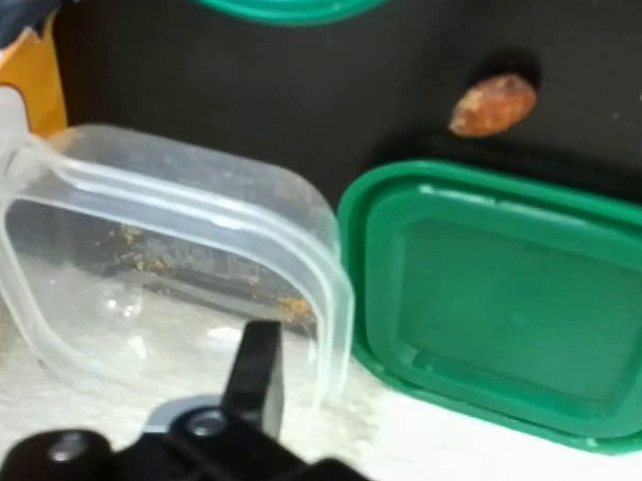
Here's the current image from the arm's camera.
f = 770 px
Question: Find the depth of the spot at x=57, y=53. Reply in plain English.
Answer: From the lens, the spot at x=57, y=53 is about 19.3 centimeters away.

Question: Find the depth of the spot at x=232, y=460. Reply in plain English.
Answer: From the lens, the spot at x=232, y=460 is about 10.6 centimeters away.

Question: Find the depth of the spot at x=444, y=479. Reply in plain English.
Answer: From the lens, the spot at x=444, y=479 is about 22.1 centimeters away.

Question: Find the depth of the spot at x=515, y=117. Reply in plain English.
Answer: From the lens, the spot at x=515, y=117 is about 14.6 centimeters away.

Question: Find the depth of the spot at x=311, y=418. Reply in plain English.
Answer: From the lens, the spot at x=311, y=418 is about 22.8 centimeters away.

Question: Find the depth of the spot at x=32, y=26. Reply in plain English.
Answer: From the lens, the spot at x=32, y=26 is about 17.0 centimeters away.

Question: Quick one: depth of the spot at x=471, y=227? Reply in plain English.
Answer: Relative to the camera, the spot at x=471, y=227 sits at a depth of 17.4 centimeters.

